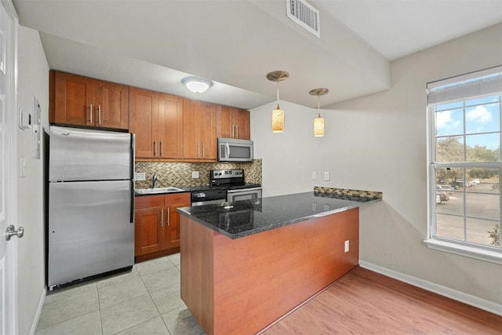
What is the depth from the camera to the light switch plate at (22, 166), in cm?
136.4
